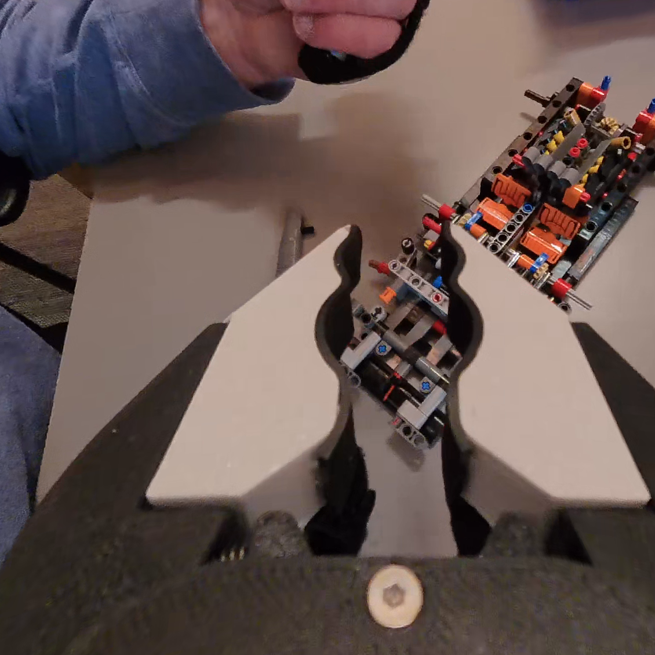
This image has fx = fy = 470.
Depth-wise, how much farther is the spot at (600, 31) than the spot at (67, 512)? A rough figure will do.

233 mm.

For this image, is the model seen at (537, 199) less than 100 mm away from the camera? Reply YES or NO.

NO.

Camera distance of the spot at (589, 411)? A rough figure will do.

71 mm.

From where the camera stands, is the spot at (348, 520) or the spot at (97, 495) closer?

The spot at (97, 495).

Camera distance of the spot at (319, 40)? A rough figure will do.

207 mm.

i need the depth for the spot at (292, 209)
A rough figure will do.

328 mm.

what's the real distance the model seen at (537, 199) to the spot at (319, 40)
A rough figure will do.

142 mm.

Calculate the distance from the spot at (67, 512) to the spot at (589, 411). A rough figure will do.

75 mm.

